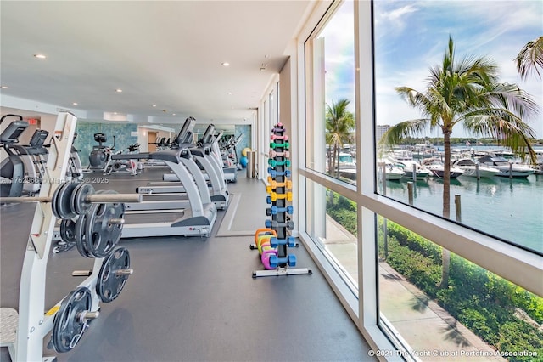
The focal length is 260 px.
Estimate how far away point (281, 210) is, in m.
2.488
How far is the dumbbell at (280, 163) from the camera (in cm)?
258.0
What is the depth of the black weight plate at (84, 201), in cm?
143.9
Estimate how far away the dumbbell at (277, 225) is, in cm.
250.2
